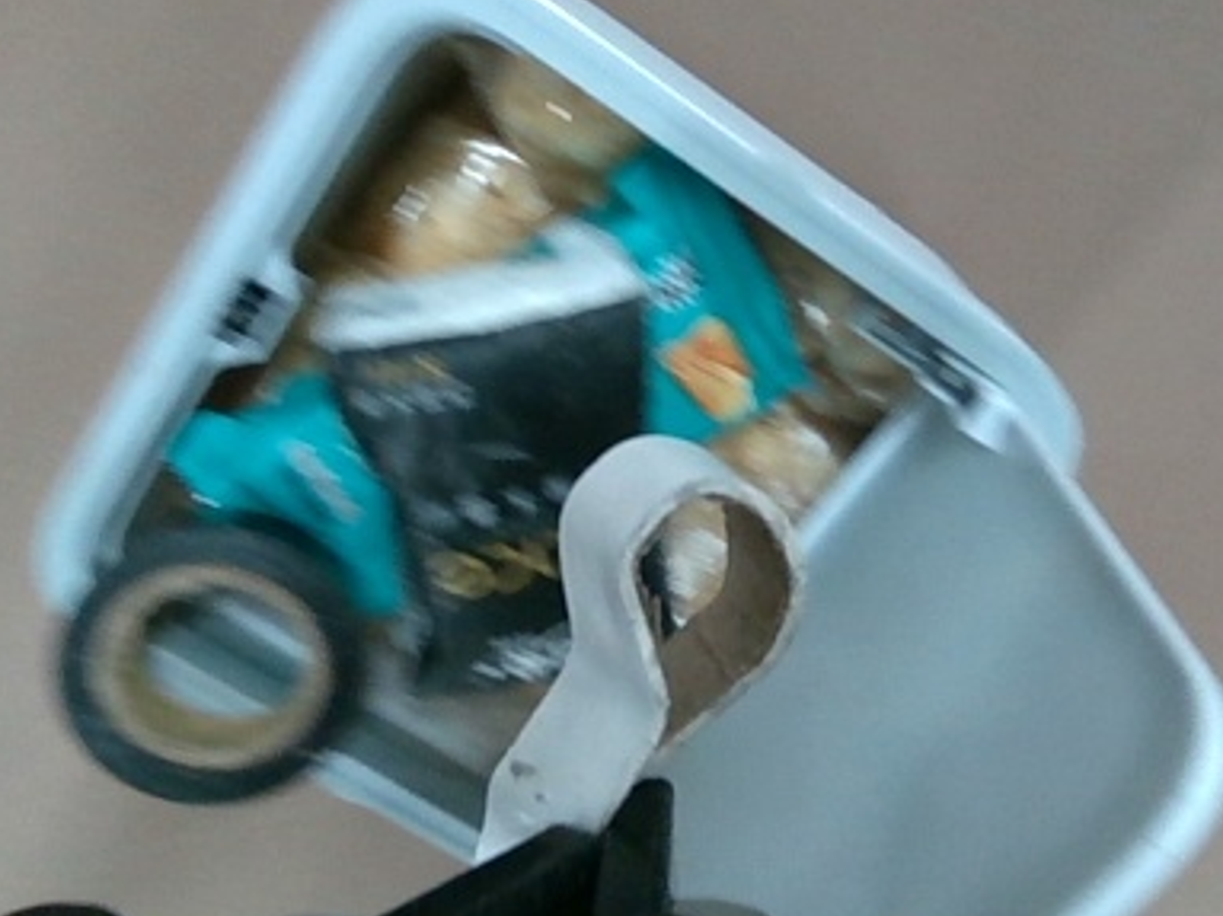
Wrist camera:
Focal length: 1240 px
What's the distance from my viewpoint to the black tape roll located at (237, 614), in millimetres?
Maybe 238 millimetres.
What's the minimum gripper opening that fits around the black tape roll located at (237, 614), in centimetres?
Approximately 5.4 centimetres.
